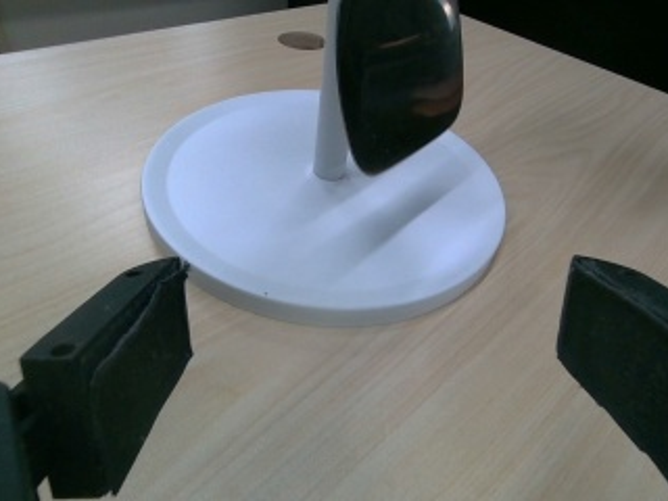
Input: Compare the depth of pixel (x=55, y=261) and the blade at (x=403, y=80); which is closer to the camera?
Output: The blade at (x=403, y=80).
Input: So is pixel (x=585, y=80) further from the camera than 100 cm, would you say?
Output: Nope.
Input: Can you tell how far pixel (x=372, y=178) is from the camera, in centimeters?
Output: 27.1 cm.
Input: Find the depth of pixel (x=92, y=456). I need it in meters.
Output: 0.064 m.
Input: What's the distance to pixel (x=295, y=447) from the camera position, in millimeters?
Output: 164 mm.
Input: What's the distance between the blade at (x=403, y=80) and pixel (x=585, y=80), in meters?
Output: 0.382 m.
